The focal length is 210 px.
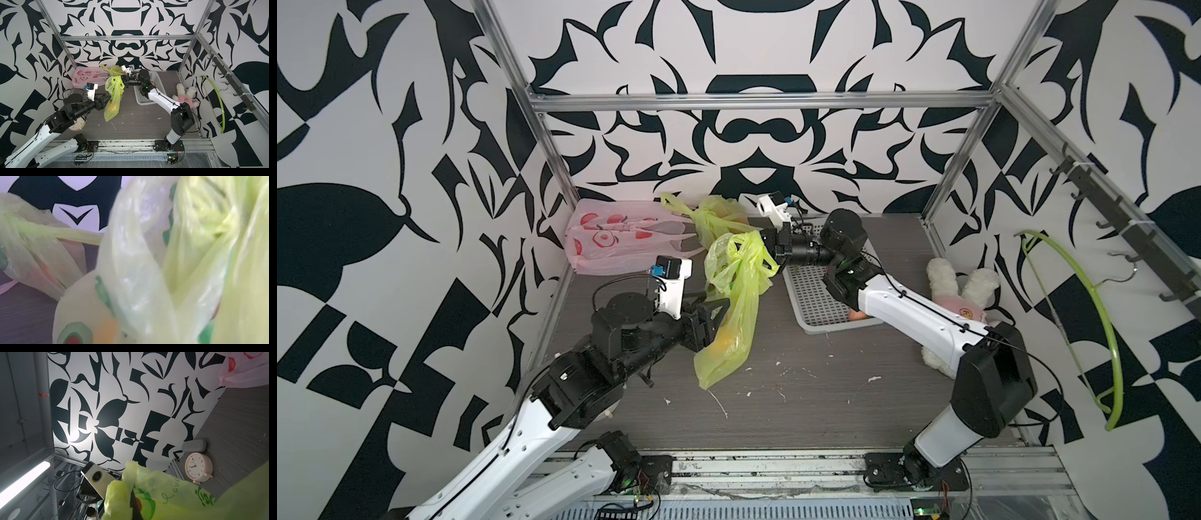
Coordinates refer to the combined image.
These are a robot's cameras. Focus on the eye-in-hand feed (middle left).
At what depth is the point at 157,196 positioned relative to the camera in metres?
0.106

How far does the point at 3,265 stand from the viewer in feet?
1.365

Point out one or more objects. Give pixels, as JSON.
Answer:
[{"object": "bag", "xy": [230, 297]}]

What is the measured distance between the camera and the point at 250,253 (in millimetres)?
88

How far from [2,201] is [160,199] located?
414 mm

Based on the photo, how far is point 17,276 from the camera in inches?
16.52

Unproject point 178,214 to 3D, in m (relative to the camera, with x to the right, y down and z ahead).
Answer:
(0.021, -0.020, 0.099)

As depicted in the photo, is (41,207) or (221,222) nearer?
(221,222)

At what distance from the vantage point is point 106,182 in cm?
65.2

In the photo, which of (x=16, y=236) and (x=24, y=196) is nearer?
(x=16, y=236)

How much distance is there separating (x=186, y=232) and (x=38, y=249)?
371 mm

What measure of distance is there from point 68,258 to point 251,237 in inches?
15.29

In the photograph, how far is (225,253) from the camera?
0.295 feet

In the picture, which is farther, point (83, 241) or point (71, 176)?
point (71, 176)

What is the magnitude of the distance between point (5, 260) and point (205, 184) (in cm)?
38.8

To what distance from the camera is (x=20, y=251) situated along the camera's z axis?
40.8cm

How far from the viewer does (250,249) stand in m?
0.088

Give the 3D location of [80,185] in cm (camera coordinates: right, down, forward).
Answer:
(-12.7, -17.9, 63.4)
